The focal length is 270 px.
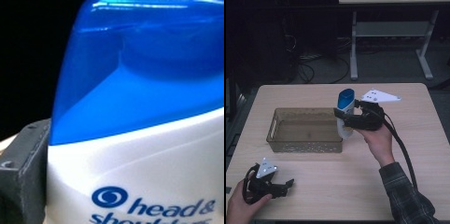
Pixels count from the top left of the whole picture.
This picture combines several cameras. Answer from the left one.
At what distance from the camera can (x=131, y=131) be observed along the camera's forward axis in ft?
0.210

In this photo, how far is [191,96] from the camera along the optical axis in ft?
0.202

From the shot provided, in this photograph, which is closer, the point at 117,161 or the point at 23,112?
the point at 117,161

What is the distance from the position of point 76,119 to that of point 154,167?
0.022 metres

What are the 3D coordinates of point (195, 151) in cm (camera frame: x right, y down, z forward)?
(2.0, 0.9, 6.4)

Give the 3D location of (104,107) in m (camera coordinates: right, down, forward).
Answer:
(-0.002, -0.001, 0.064)

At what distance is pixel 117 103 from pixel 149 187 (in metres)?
0.022

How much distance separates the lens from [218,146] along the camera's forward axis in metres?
0.065

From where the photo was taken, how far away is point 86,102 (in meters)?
0.065

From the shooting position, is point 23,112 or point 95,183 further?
point 23,112

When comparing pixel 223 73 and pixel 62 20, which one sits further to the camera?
pixel 62 20

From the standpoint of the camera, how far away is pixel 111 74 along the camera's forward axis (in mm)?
62

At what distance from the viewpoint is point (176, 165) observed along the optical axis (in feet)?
0.213

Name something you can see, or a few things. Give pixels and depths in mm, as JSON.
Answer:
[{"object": "bottle", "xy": [160, 150], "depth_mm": 63}]

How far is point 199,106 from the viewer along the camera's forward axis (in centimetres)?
6.2

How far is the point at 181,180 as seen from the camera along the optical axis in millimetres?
66
